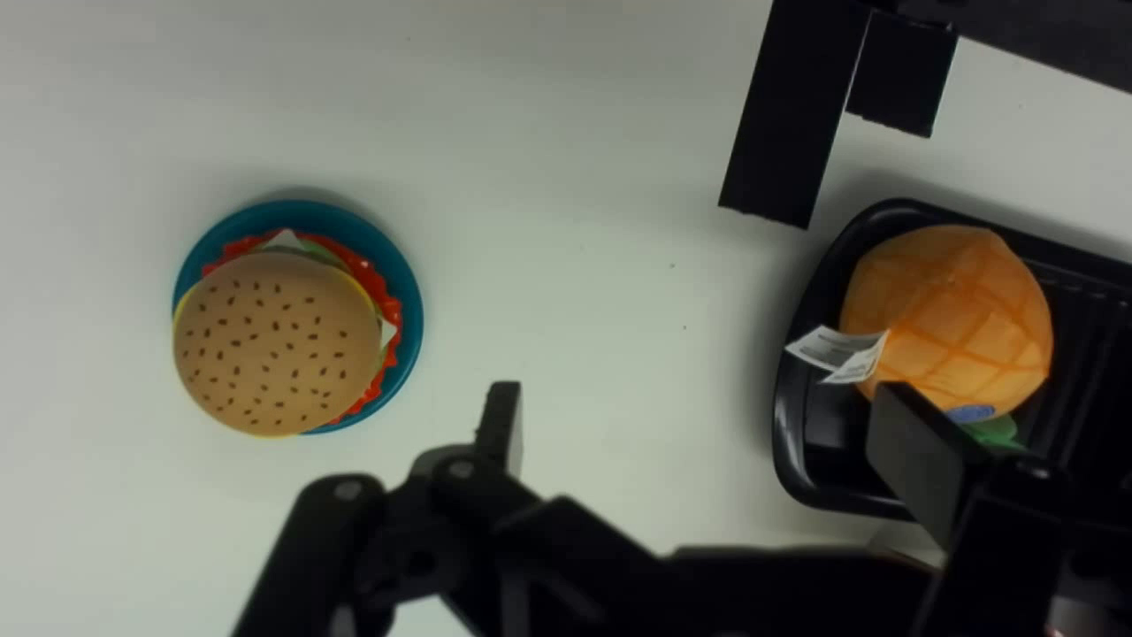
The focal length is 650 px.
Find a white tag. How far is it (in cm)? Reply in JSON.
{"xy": [838, 352], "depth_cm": 24.1}
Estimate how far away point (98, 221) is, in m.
0.260
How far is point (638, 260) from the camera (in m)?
0.311
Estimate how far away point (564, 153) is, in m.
0.294
